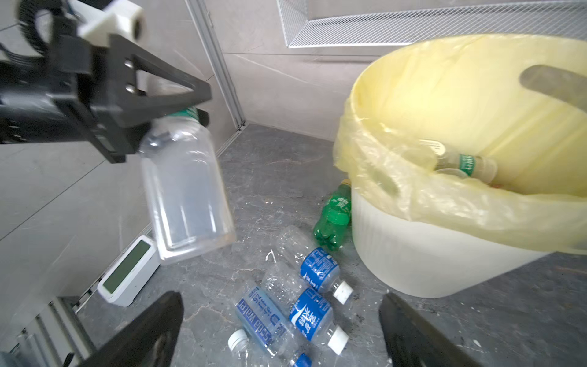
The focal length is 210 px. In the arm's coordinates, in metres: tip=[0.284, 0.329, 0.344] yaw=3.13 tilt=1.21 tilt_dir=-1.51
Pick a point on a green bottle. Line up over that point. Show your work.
Green bottle: pixel (329, 228)
Going straight down, the gripper lands at: (317, 358)
Error right in the image ≈ 0.051 m
Error up in the image ≈ 0.184 m
Image right, in the arm's axes = (cos(yaw), sin(yaw)) = (cos(3.13), sin(3.13)) = (-1.000, 0.012)
Image up, in the arm's axes = (-sin(yaw), cos(yaw)) = (-0.012, -1.000)
Move = error right × image right + error up × image up = 0.051 × (-1.000, 0.012) + 0.184 × (-0.012, -1.000) = (-0.053, -0.183) m
Goal = tip + move = (0.284, 0.329) + (-0.053, -0.183) = (0.231, 0.146) m
Length of the move = √((-0.053)² + (-0.183)²) = 0.191 m
Lined up already (within 0.02 m)? 0.191 ≥ 0.02, so no
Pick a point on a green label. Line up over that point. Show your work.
Green label: pixel (467, 159)
Going straight down, the gripper lands at: (317, 358)
Error right in the image ≈ 0.272 m
Error up in the image ≈ 0.210 m
Image right, in the arm's axes = (cos(yaw), sin(yaw)) = (cos(3.13), sin(3.13)) = (-1.000, 0.012)
Image up, in the arm's axes = (-sin(yaw), cos(yaw)) = (-0.012, -1.000)
Move = error right × image right + error up × image up = 0.272 × (-1.000, 0.012) + 0.210 × (-0.012, -1.000) = (-0.275, -0.207) m
Goal = tip + move = (0.284, 0.329) + (-0.275, -0.207) = (0.009, 0.122) m
Length of the move = √((-0.275)² + (-0.207)²) = 0.344 m
Lined up already (within 0.02 m)? 0.344 ≥ 0.02, so no
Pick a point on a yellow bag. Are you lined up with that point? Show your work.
Yellow bag: pixel (443, 90)
Going straight down, the gripper lands at: (317, 358)
Error right in the image ≈ 0.239 m
Error up in the image ≈ 0.274 m
Image right, in the arm's axes = (cos(yaw), sin(yaw)) = (cos(3.13), sin(3.13)) = (-1.000, 0.012)
Image up, in the arm's axes = (-sin(yaw), cos(yaw)) = (-0.012, -1.000)
Move = error right × image right + error up × image up = 0.239 × (-1.000, 0.012) + 0.274 × (-0.012, -1.000) = (-0.242, -0.271) m
Goal = tip + move = (0.284, 0.329) + (-0.242, -0.271) = (0.042, 0.058) m
Length of the move = √((-0.242)² + (-0.271)²) = 0.363 m
Lined up (within 0.02 m)? 0.363 ≥ 0.02, so no
